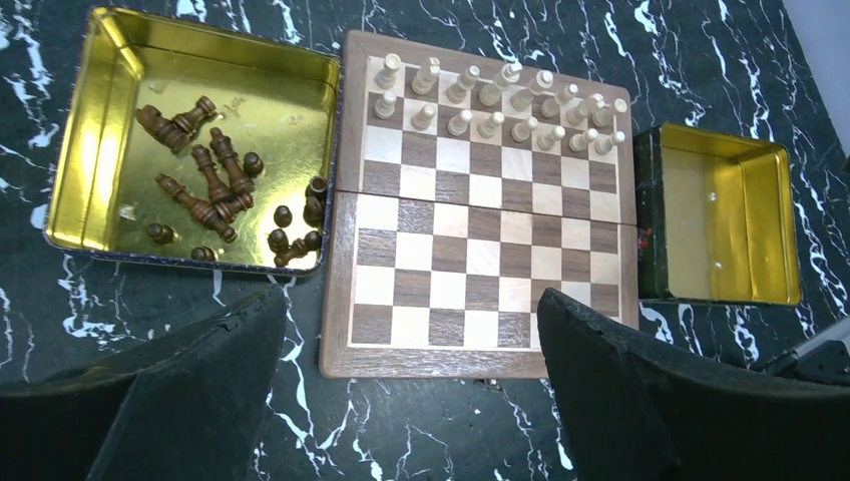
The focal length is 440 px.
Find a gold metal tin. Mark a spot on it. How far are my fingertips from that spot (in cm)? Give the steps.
Where the fingertips would meet: pixel (410, 296), depth ≈ 14.9 cm
Gold metal tin: pixel (716, 209), depth ≈ 47.8 cm
Ahead = object depth − fingertip depth = 47.8 − 14.9 = 32.9 cm
Right of the fingertips ≈ 33.5 cm
Down from the fingertips ≈ -5.6 cm
Total distance = √(ahead² + right² + down²) = √(32.9² + 33.5² + (-5.6)²) = 47.3 cm
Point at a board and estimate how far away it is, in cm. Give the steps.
Position in the image: (479, 220)
Edge pixels: (475, 377), (501, 61)
Apparent size = √((501 − 475)² + (377 − 61)²) = 317 px
Real size ≈ 28.4 cm
Distance from the camera = focal length × real size ÷ apparent size = 440 × 28.4 ÷ 317 = 39.4 cm
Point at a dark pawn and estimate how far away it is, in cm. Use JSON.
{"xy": [160, 232], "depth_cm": 30.2}
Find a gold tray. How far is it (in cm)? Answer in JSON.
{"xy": [160, 60], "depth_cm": 33.7}
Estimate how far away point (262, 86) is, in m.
0.356
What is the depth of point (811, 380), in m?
0.469
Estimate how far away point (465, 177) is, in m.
0.374
